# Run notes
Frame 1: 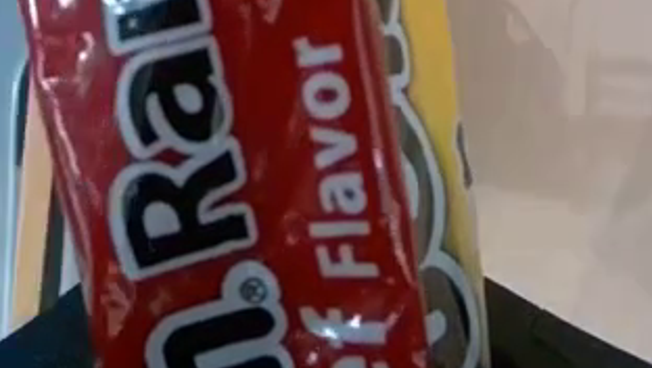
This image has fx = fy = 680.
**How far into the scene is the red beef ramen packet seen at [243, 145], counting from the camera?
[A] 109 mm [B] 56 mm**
[B] 56 mm

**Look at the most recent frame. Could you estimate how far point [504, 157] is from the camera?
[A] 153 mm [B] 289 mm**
[A] 153 mm

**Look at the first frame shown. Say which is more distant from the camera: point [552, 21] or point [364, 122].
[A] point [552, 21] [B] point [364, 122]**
[A] point [552, 21]

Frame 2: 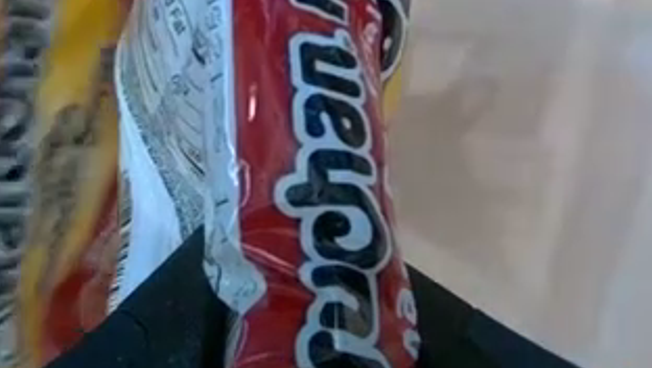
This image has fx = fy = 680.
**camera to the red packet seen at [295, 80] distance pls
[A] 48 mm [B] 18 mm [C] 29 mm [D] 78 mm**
[D] 78 mm

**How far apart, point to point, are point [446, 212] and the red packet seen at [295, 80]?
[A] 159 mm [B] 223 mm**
[A] 159 mm

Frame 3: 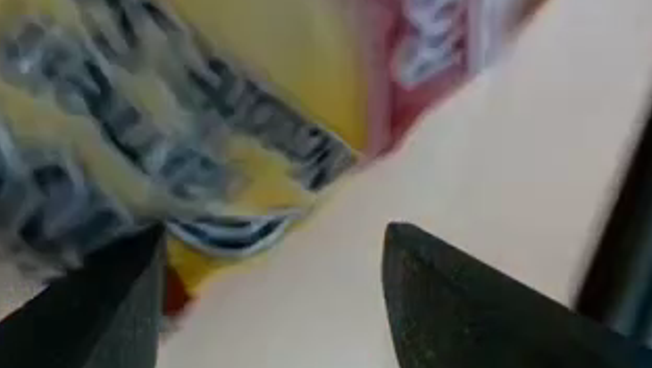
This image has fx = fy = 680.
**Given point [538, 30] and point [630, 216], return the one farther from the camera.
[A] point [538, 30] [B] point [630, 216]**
[B] point [630, 216]

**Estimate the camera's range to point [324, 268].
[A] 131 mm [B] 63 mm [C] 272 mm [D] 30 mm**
[A] 131 mm

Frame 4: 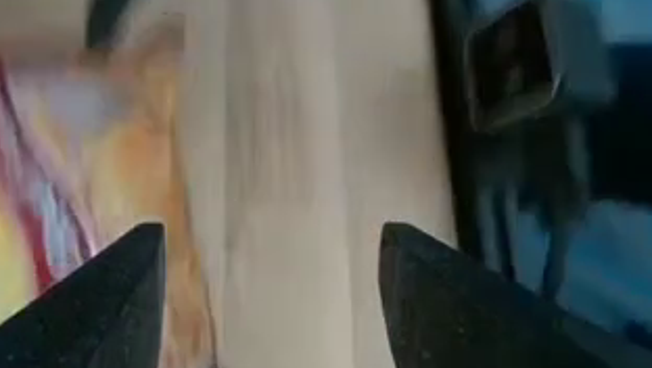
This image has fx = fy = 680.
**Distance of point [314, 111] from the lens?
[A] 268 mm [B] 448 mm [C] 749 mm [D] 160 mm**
[A] 268 mm

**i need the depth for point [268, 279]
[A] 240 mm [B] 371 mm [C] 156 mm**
[A] 240 mm

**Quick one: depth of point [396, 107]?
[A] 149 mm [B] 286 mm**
[B] 286 mm

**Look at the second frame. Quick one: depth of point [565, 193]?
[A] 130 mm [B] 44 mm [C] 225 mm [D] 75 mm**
[C] 225 mm

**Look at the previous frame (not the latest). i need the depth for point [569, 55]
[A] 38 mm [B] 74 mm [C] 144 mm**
[C] 144 mm

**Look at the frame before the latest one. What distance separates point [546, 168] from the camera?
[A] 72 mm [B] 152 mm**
[B] 152 mm

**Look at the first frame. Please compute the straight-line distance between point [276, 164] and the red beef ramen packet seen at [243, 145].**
3 mm

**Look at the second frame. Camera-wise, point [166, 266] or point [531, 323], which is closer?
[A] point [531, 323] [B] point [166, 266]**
[B] point [166, 266]

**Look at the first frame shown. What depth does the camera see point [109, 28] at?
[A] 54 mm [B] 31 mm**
[A] 54 mm

